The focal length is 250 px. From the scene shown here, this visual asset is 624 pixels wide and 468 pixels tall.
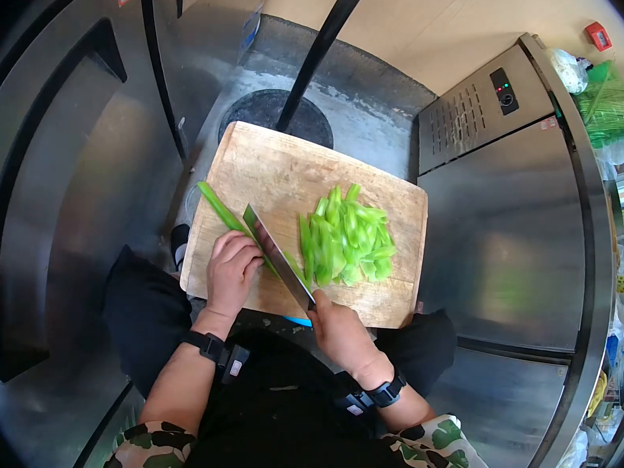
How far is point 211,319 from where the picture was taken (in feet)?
1.042

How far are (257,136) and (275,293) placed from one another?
297mm

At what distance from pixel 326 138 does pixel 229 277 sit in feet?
2.342

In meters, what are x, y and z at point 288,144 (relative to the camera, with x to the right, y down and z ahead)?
(-0.047, -0.176, 0.458)

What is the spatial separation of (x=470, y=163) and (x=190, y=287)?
0.822 metres

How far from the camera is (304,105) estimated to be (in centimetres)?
86.4

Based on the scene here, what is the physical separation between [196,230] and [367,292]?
34.7 cm

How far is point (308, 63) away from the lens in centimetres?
47.5

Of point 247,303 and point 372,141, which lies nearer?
point 247,303

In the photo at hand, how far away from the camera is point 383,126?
1.058 m

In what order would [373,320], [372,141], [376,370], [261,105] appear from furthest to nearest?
[372,141], [261,105], [373,320], [376,370]

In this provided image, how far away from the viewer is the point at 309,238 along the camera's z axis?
43.1 centimetres

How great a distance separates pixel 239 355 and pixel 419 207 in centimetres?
49.8

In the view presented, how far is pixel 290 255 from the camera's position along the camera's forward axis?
17.26 inches

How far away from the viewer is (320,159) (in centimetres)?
47.6

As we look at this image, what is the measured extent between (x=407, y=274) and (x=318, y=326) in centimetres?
28.6

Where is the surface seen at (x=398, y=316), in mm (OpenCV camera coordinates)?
(192, 183, 497)

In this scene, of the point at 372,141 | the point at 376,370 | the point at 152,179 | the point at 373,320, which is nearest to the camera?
the point at 376,370

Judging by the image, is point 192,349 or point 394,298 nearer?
point 192,349

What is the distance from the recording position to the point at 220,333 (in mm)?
313

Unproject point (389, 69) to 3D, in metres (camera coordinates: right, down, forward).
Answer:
(0.310, -0.674, 0.792)

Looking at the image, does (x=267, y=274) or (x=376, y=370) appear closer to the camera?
(x=376, y=370)

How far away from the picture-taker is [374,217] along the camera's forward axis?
1.536ft
